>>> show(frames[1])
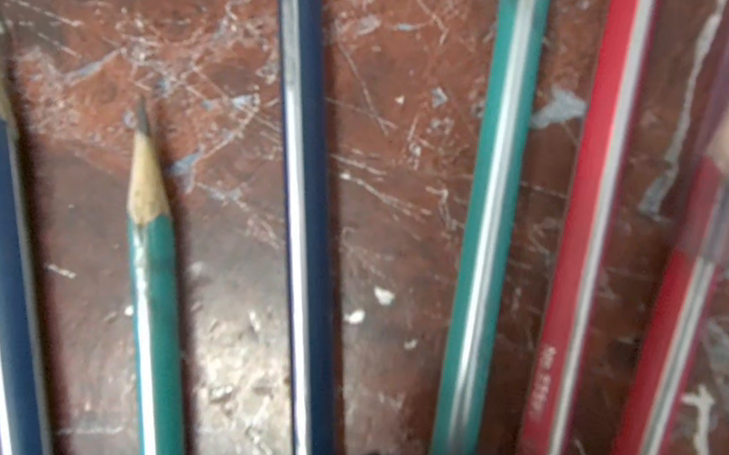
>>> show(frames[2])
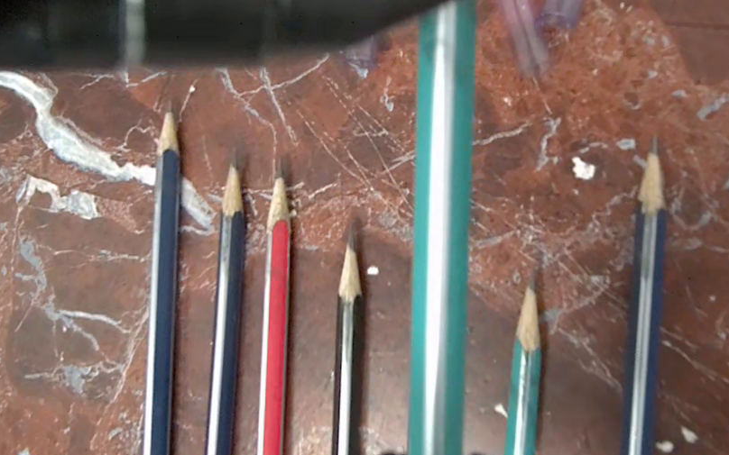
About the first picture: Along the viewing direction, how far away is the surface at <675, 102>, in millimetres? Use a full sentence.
The camera is separated from the surface at <675, 102> by 89 mm.
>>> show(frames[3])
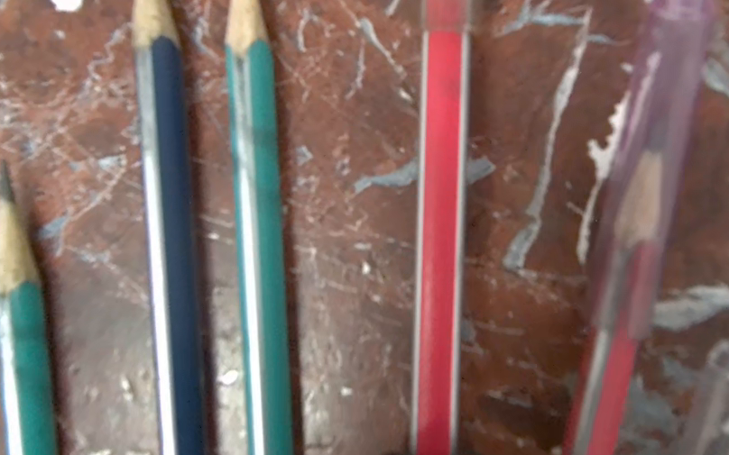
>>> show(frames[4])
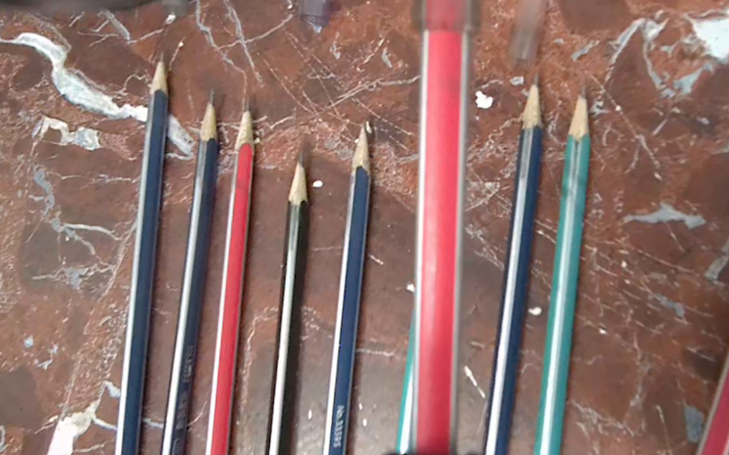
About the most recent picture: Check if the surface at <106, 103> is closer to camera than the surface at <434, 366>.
No.
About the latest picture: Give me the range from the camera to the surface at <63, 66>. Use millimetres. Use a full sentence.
The distance from the camera to the surface at <63, 66> is 272 mm.
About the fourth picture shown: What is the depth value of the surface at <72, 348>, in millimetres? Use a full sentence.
The range from the camera to the surface at <72, 348> is 252 mm.
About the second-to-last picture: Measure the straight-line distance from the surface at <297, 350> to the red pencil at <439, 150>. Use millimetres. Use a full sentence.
As the crow flies, the surface at <297, 350> to the red pencil at <439, 150> is 40 mm.
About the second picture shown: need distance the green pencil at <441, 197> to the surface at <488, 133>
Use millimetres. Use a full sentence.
Going straight from the green pencil at <441, 197> to the surface at <488, 133> covers 88 mm.
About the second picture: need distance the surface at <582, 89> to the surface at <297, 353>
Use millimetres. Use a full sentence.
The actual distance between the surface at <582, 89> and the surface at <297, 353> is close to 107 mm.
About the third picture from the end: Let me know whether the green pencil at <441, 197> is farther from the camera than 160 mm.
No.
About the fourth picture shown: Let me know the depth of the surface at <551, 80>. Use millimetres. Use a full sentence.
The surface at <551, 80> lies at roughly 190 mm from the camera.
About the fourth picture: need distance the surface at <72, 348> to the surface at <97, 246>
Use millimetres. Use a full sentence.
The distance of the surface at <72, 348> from the surface at <97, 246> is about 36 mm.
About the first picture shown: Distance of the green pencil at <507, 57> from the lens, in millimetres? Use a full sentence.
The distance from the camera to the green pencil at <507, 57> comes out to 88 mm.
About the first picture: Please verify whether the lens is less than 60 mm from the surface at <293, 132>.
No.
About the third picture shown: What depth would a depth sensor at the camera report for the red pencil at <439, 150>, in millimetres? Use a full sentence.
The red pencil at <439, 150> has a depth from the camera of 88 mm.
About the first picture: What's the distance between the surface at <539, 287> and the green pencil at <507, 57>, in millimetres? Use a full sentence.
The direct distance between the surface at <539, 287> and the green pencil at <507, 57> works out to 35 mm.
